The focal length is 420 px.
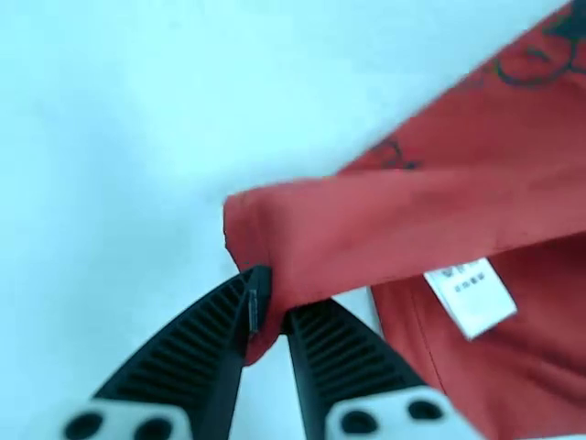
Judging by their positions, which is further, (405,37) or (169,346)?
(405,37)

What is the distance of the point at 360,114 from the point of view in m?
0.20

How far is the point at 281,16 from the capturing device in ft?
0.65

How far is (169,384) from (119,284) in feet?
0.57

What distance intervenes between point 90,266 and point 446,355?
195mm

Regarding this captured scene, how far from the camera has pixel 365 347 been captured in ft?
0.31

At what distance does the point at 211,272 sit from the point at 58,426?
0.16 meters

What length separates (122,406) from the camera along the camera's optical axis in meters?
0.07

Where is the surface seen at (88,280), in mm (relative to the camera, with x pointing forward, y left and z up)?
(244, 114, -38)

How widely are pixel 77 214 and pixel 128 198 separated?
0.111 feet

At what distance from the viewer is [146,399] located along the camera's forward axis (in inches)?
3.15

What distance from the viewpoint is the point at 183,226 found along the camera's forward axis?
0.751 ft

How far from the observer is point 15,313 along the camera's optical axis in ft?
0.84

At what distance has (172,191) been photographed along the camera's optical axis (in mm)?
226

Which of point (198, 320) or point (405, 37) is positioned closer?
point (198, 320)

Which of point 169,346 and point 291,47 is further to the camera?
point 291,47

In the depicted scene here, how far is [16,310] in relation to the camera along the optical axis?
0.26 m

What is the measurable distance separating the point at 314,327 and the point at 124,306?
172 millimetres

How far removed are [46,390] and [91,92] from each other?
0.19 metres

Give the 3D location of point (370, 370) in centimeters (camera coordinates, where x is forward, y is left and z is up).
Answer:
(8.8, -1.8, -3.3)

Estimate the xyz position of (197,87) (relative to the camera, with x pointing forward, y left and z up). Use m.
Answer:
(0.213, 0.044, 0.065)
